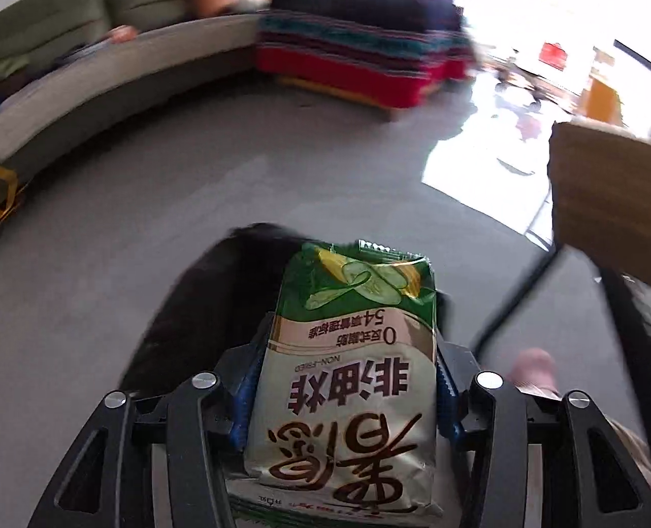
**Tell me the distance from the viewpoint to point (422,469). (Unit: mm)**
65 millimeters

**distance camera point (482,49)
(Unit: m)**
1.598 meters

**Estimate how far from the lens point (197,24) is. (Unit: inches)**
42.7 inches

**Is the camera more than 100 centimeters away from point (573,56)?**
yes

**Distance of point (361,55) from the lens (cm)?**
111.9 centimeters

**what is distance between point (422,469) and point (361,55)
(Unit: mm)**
1419 millimeters

